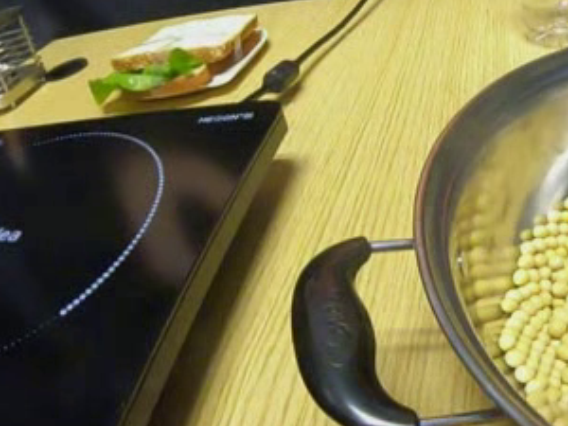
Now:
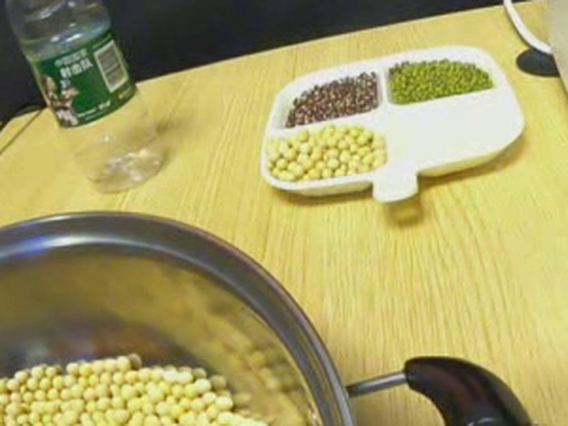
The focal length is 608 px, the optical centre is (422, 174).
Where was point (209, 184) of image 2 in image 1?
out of view
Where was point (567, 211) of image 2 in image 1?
out of view
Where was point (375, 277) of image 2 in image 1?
out of view
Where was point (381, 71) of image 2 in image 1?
out of view
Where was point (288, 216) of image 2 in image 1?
out of view
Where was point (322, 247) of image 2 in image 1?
out of view
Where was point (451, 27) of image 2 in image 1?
out of view
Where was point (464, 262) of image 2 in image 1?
out of view
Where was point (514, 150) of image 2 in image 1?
out of view
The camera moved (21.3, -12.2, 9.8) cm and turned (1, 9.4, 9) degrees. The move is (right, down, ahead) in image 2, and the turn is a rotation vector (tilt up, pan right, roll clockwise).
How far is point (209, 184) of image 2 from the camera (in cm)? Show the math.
In image 1: out of view, so can't triangulate
Depth by eye ≈ 35.1 cm
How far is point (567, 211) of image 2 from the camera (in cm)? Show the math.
In image 1: out of view, so can't triangulate
Depth by eye ≈ 27.5 cm
